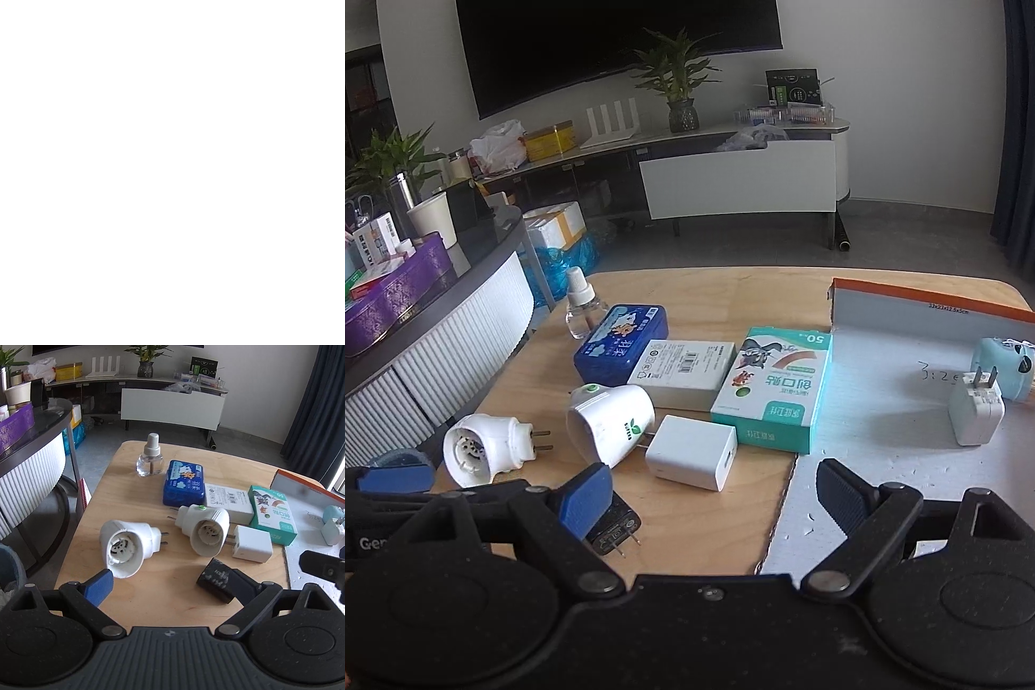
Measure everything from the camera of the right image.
Looking at the orange-rimmed box at 950,313 and the blue toothpick jar at 1017,370, the camera sits closer to the blue toothpick jar.
Of the pair the white adapter at 976,409 and point 406,284, the one farther out is point 406,284.
Looking through the camera, point 875,105 is about 1167 millimetres away.
As far as I can tell, point 469,469 is 254 millimetres from the camera.
The camera depth at point 1002,345 is 228 millimetres.
From where the picture was taken, point 991,259 is about 1103 millimetres away.
Comparing how far point 859,138 and point 998,530 are from the camera, the farther is point 859,138.
As the crow flies, the orange-rimmed box at 950,313 to point 1002,345 is 68 millimetres.
